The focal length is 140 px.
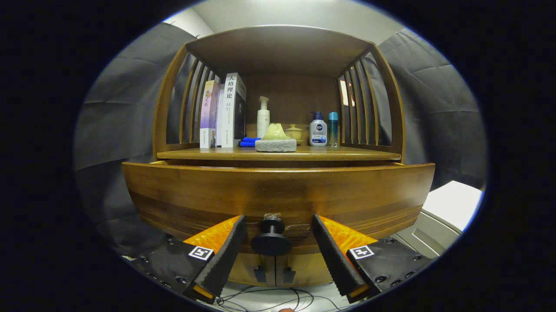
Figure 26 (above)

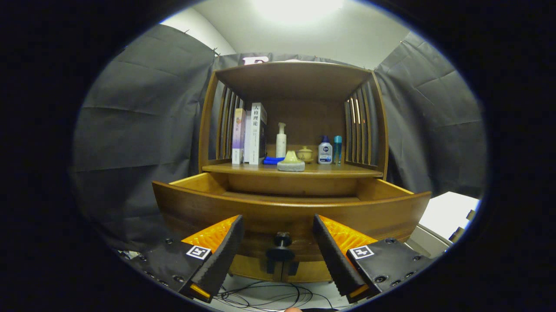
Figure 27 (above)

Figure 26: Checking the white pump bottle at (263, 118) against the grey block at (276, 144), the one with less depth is the grey block.
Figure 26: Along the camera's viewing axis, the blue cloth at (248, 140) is 0.40 m out.
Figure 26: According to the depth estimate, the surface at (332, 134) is 0.48 m from the camera.
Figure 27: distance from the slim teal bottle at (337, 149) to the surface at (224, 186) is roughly 0.49 m
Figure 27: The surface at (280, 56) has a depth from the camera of 1.17 m.
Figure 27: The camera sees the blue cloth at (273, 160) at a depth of 0.53 m.
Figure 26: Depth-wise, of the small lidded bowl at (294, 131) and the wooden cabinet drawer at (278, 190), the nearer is the wooden cabinet drawer.
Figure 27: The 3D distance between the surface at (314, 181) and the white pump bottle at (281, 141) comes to 0.24 m.
